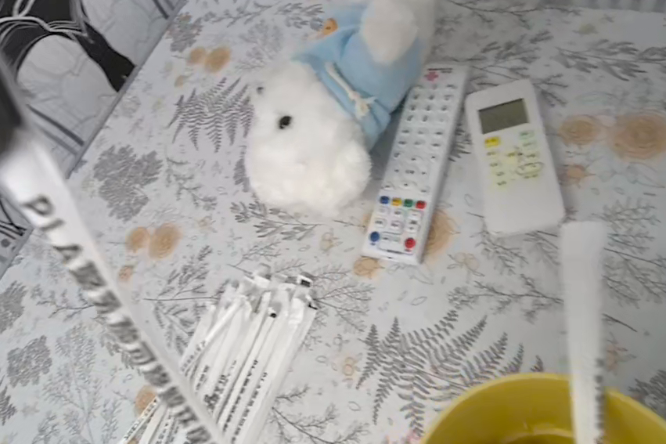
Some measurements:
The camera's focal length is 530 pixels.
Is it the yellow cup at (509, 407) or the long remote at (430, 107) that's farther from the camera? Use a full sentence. Of the yellow cup at (509, 407) and the long remote at (430, 107), the one with the larger depth is the long remote.
